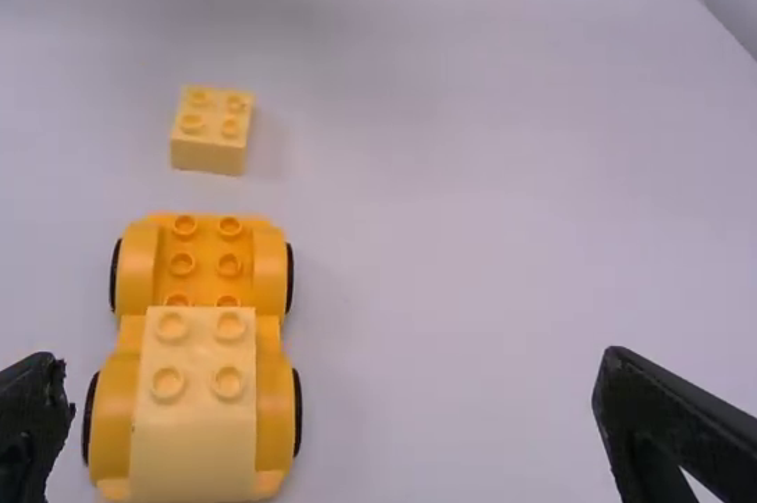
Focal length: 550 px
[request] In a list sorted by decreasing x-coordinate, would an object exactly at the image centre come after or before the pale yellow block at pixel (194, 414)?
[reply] before
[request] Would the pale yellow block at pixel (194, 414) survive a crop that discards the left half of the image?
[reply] no
